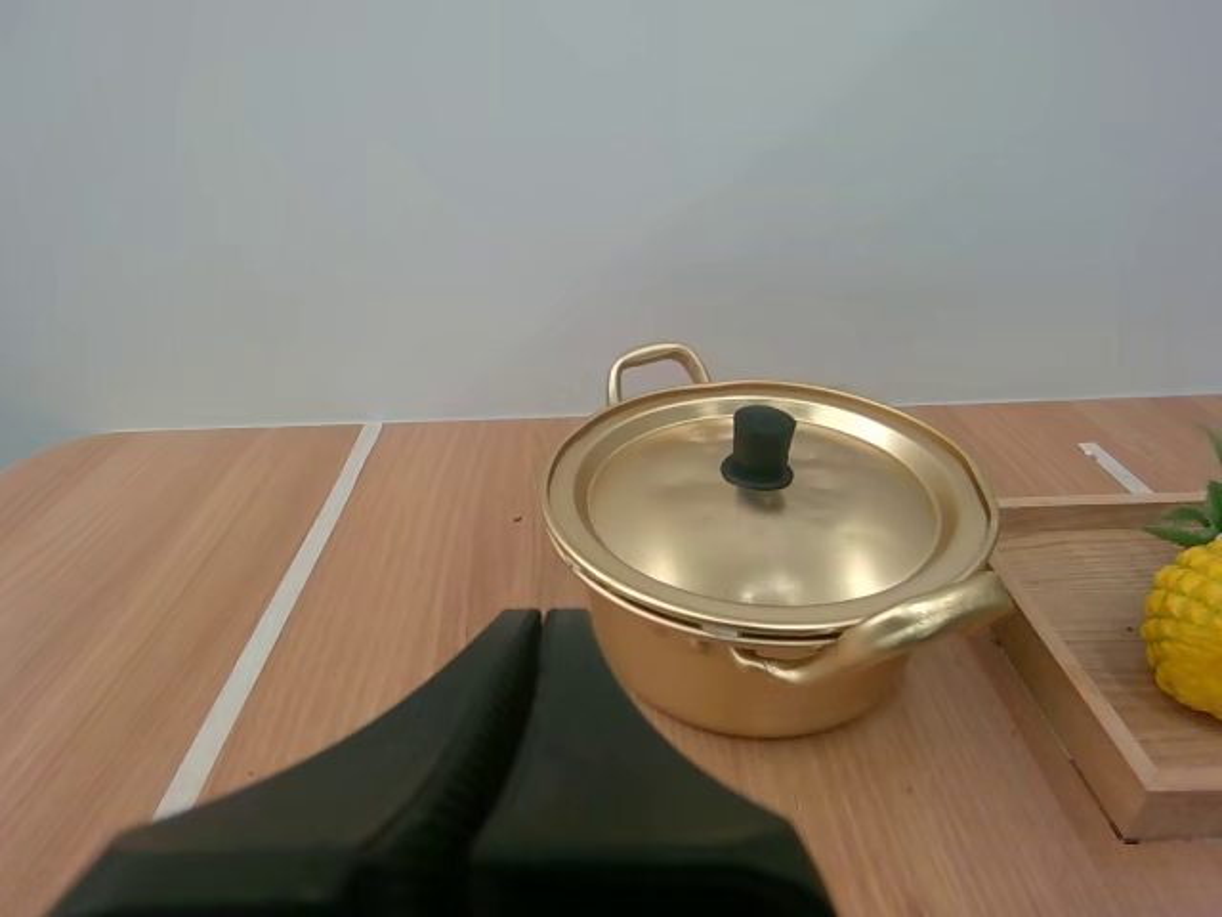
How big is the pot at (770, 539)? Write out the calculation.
True size ≈ 16.0 cm
Edges: (545, 494), (985, 621)
Size in the image = √((985 − 545)² + (621 − 494)²) = 458 px
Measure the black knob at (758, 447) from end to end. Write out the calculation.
True size ≈ 3.1 cm
Edges: (755, 488), (762, 406)
Size in the image = √((762 − 755)² + (488 − 406)²) = 82 px
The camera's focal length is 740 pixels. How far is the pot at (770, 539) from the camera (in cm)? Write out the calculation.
Depth = focal length × true size / size in the image = 740 × 16.0 / 458 = 25.9 cm
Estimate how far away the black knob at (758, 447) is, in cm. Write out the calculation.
Depth = focal length × true size / size in the image = 740 × 3.1 / 82 = 28.0 cm
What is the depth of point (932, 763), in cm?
26.3
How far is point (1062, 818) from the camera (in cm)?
24.3
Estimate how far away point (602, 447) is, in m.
0.319
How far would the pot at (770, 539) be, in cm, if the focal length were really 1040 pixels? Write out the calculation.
Depth = focal length × true size / size in the image = 1040 × 16.0 / 458 = 36.3 cm
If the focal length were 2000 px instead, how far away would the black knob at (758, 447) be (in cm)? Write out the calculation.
Depth = focal length × true size / size in the image = 2000 × 3.1 / 82 = 75.6 cm
